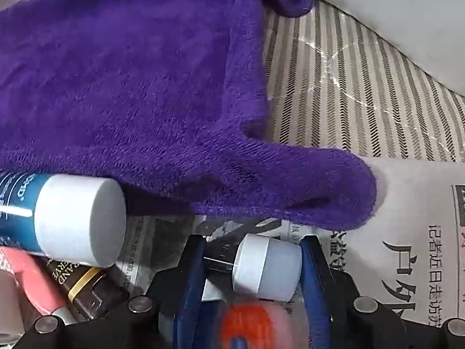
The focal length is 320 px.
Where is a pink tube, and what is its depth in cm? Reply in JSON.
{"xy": [32, 278], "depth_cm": 11.3}
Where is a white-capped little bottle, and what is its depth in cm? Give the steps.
Pixel: (267, 270)
Endpoints: (259, 299), (274, 238)
Apparent span = √((274 − 259)² + (299 − 238)²) = 63 px
True span ≈ 2.2 cm
Distance from the camera = focal length × true span ÷ apparent span = 320 × 2.2 ÷ 63 = 11.2 cm
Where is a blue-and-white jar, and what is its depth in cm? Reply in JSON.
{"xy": [40, 216], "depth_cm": 9.7}
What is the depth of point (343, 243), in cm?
12.6
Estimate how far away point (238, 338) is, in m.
0.087
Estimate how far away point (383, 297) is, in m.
0.111
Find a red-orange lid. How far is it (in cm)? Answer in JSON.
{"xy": [246, 347], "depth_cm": 8.6}
